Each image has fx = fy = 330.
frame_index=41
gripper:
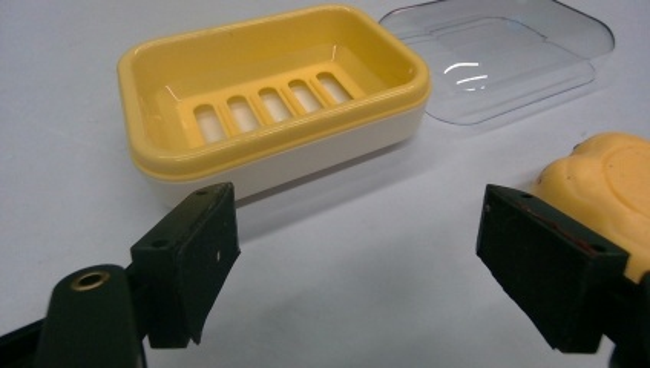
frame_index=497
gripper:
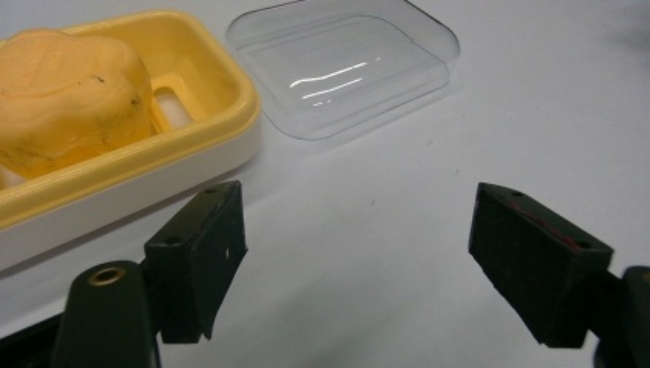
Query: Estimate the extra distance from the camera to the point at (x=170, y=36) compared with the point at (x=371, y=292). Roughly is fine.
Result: 40 mm
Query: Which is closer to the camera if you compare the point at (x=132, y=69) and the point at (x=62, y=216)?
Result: The point at (x=62, y=216)
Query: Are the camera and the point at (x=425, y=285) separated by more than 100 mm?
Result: Yes
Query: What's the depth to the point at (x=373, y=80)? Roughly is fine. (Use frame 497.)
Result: 207 mm
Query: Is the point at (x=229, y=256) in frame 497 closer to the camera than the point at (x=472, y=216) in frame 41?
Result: Yes
